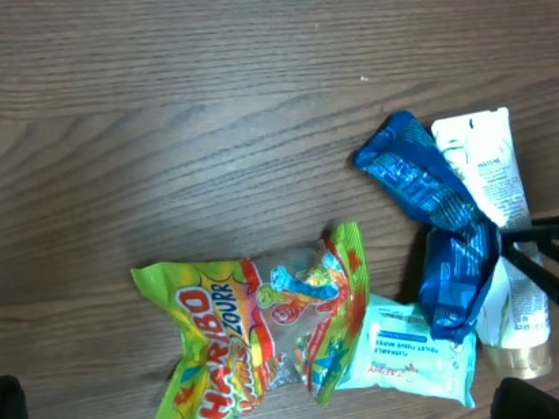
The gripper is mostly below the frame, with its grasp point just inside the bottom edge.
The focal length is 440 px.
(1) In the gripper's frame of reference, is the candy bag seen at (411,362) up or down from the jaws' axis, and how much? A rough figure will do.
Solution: It's 16 cm down.
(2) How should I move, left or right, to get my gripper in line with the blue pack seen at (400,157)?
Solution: Right!
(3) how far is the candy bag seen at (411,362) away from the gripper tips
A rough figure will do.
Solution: Close to 28 cm.
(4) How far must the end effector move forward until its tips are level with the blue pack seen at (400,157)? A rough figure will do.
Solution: 25 cm along the approach axis.
